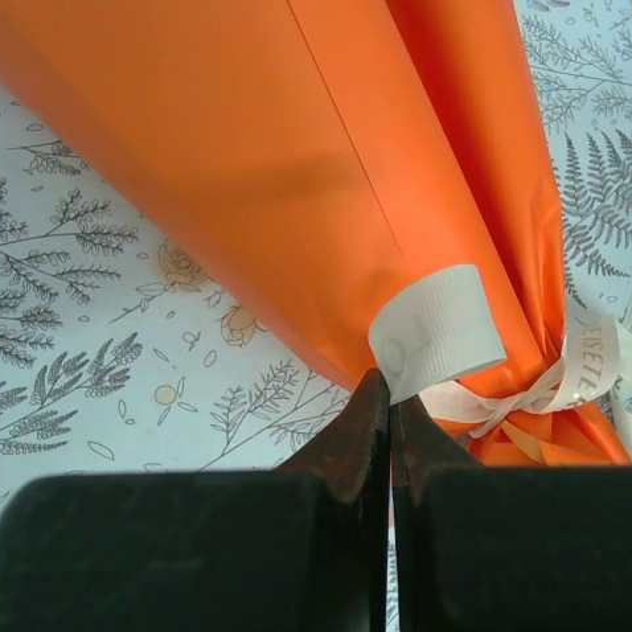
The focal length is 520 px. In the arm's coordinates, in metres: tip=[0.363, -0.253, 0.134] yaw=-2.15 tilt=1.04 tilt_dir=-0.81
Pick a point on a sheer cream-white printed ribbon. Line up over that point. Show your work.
Sheer cream-white printed ribbon: pixel (433, 336)
Spot straight below the gripper: (389, 383)
Error right in the picture ≈ -0.001 m
Error up in the picture ≈ 0.011 m
Picture right, in the arm's axes = (cos(yaw), sin(yaw)) = (cos(-2.15), sin(-2.15)) = (-0.547, -0.837)
Picture up, in the arm's axes = (-sin(yaw), cos(yaw)) = (0.837, -0.547)
Move = error right × picture right + error up × picture up = -0.001 × (-0.547, -0.837) + 0.011 × (0.837, -0.547) = (0.010, -0.005) m
New position = tip + move = (0.363, -0.253) + (0.010, -0.005) = (0.373, -0.258) m
Length of the move = √(0.010² + (-0.005)²) = 0.011 m
Lined up before moving (within 0.02 m)? 0.011 < 0.02, so yes
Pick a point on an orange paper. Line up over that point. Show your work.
Orange paper: pixel (335, 151)
Spot straight below the gripper: (389, 383)
Error right in the picture ≈ -0.012 m
Error up in the picture ≈ 0.078 m
Picture right, in the arm's axes = (cos(yaw), sin(yaw)) = (cos(-2.15), sin(-2.15)) = (-0.547, -0.837)
Picture up, in the arm's axes = (-sin(yaw), cos(yaw)) = (0.837, -0.547)
Move = error right × picture right + error up × picture up = -0.012 × (-0.547, -0.837) + 0.078 × (0.837, -0.547) = (0.072, -0.033) m
New position = tip + move = (0.363, -0.253) + (0.072, -0.033) = (0.435, -0.286) m
Length of the move = √(0.072² + (-0.033)²) = 0.079 m
Lined up before moving (within 0.02 m)? 0.079 ≥ 0.02, so no
